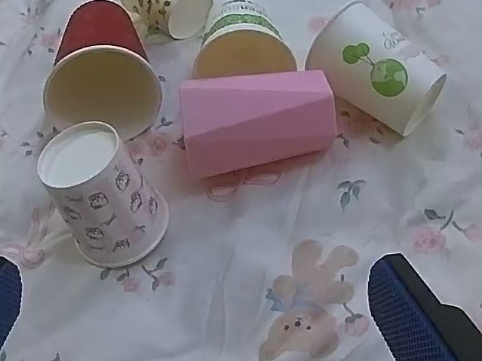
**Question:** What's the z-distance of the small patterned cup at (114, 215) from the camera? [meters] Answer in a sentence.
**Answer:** Along the camera's viewing axis, the small patterned cup at (114, 215) is 0.266 meters out.

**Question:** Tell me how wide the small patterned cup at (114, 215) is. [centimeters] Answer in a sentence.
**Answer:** Edge to edge, the small patterned cup at (114, 215) spans 5.4 centimeters.

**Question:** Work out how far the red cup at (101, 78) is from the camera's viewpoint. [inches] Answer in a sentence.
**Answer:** Measured from the camera, the red cup at (101, 78) is 13.1 inches away.

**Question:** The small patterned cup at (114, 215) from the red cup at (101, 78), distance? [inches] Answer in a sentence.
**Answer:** Taking depth into account, the small patterned cup at (114, 215) and the red cup at (101, 78) are 4.4 inches apart.

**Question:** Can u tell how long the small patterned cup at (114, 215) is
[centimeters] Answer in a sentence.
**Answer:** At full length, the small patterned cup at (114, 215) measures close to 9.4 centimeters.

